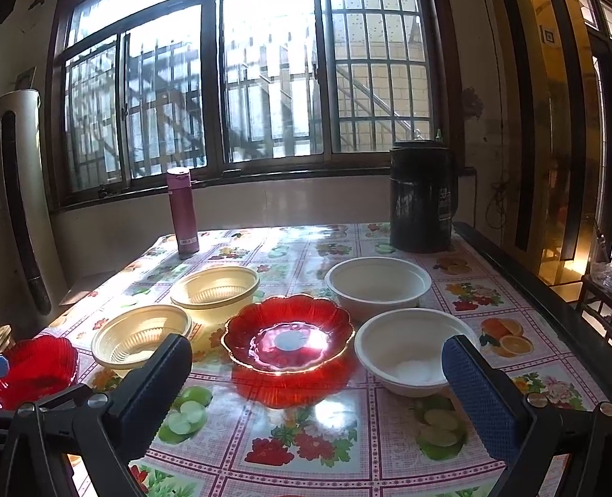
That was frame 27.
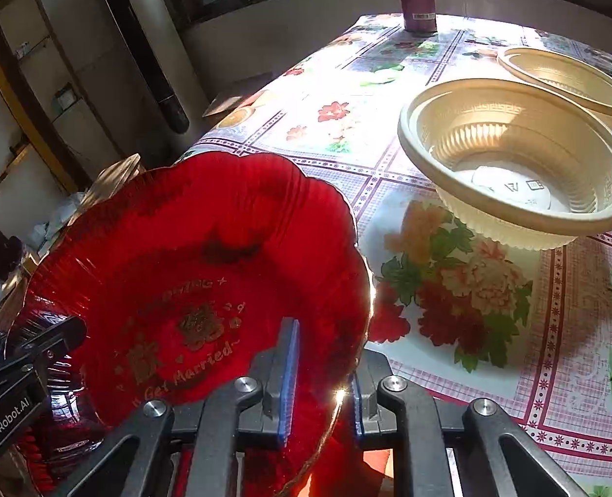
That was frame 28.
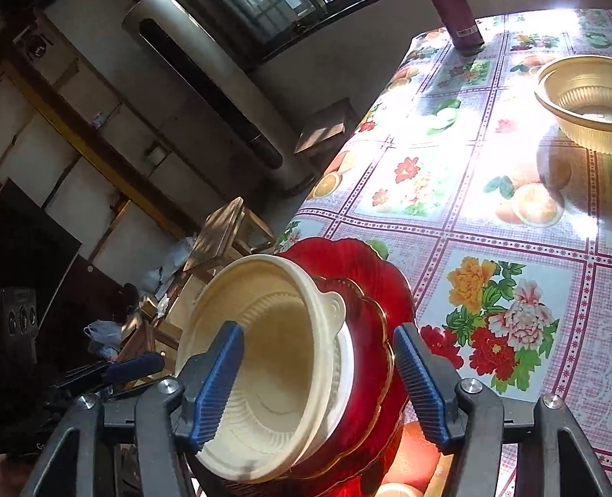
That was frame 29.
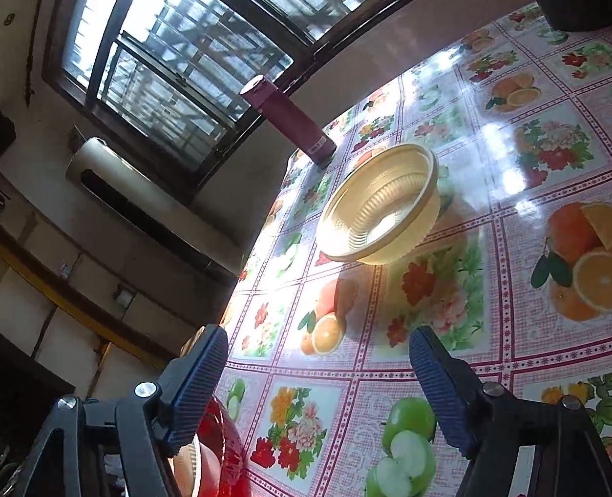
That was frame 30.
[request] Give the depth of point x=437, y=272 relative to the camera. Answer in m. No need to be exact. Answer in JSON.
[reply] {"answer_m": 0.2}
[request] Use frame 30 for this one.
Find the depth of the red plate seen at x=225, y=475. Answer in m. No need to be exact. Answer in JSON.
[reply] {"answer_m": 0.2}
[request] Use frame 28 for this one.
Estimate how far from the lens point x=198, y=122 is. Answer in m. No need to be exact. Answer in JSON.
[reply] {"answer_m": 1.7}
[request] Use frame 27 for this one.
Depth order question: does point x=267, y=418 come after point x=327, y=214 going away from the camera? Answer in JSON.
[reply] {"answer": false}
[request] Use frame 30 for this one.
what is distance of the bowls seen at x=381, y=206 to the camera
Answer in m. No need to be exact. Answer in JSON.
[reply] {"answer_m": 0.3}
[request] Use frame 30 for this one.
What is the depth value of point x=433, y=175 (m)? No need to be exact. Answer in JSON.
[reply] {"answer_m": 0.2}
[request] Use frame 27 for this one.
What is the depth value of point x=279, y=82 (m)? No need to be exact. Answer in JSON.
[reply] {"answer_m": 1.4}
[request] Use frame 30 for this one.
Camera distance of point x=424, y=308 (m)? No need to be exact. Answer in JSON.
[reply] {"answer_m": 0.2}
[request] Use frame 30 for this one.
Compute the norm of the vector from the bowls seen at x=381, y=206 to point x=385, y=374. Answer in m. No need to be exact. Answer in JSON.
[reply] {"answer_m": 0.2}
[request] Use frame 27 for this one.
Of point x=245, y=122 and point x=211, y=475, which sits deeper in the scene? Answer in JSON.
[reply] {"answer": "point x=245, y=122"}
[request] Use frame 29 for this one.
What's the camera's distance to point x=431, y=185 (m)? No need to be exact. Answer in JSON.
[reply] {"answer_m": 0.3}
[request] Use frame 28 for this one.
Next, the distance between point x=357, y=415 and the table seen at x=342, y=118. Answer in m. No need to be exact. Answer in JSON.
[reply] {"answer_m": 0.2}
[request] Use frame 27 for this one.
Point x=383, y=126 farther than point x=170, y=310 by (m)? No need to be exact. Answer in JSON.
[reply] {"answer_m": 1.2}
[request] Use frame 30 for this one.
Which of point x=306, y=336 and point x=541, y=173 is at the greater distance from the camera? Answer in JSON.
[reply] {"answer": "point x=306, y=336"}
